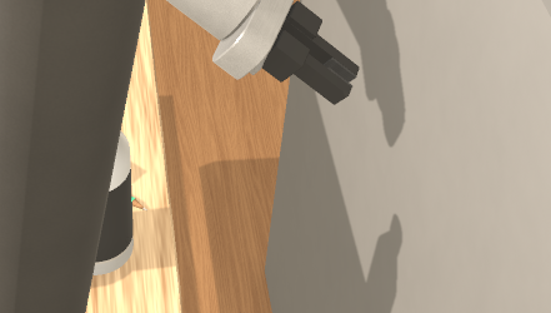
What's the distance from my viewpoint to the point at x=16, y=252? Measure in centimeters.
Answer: Estimated at 29.4 centimetres.
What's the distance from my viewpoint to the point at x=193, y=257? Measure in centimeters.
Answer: Estimated at 174.6 centimetres.
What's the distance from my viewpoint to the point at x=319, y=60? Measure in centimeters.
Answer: Estimated at 85.3 centimetres.
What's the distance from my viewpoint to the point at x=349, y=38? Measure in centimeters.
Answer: Estimated at 106.3 centimetres.
